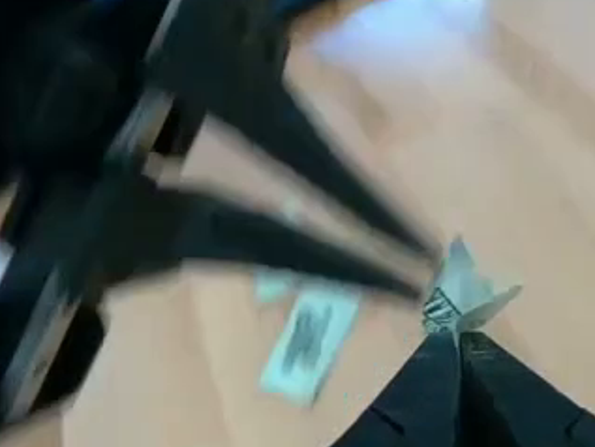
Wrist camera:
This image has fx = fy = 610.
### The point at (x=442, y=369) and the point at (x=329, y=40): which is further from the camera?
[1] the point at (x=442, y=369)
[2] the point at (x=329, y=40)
2

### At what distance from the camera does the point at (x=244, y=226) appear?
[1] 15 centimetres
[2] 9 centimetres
1

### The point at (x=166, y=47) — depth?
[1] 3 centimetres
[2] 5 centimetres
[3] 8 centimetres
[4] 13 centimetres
4

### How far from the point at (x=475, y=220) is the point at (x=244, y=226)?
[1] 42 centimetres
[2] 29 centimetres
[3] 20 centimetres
3

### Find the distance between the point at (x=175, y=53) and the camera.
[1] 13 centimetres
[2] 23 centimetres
1

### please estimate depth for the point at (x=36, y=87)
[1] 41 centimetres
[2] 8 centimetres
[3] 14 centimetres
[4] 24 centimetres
3

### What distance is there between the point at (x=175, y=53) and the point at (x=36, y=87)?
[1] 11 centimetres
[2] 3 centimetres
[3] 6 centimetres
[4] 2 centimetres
2

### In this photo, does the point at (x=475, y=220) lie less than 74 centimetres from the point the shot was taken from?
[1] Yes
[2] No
1

